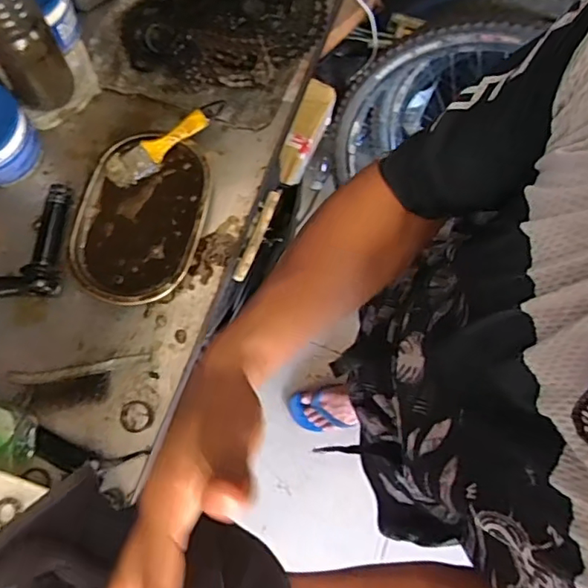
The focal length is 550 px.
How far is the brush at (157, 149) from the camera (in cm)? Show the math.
Opposite edges: (106, 174), (221, 109)
True size across the view ≈ 16.8 cm
Size in pixels = √((221 - 106)² + (174 - 109)²) = 132 px
Distance = focal length · true size / size in pixels = 550 · 16.8 / 132 = 70.0 cm
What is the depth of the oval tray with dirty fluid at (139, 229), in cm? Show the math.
Opposite edges: (161, 134), (106, 300)
True size across the view ≈ 21.5 cm
Size in pixels = √((161 - 106)² + (300 - 134)²) = 175 px
Distance = focal length · true size / size in pixels = 550 · 21.5 / 175 = 67.6 cm
